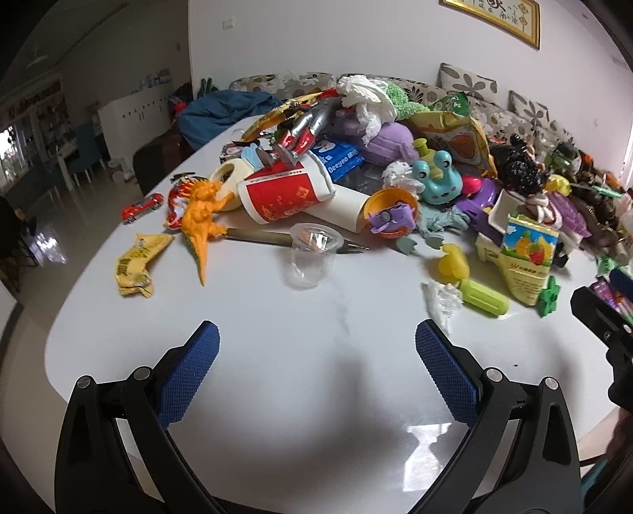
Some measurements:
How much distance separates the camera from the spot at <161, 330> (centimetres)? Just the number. 16.1
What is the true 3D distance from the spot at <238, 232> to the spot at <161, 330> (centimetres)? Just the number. 11.8
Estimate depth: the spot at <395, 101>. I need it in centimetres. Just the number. 21.4
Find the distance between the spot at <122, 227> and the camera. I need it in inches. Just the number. 10.3
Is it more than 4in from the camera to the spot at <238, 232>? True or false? True.
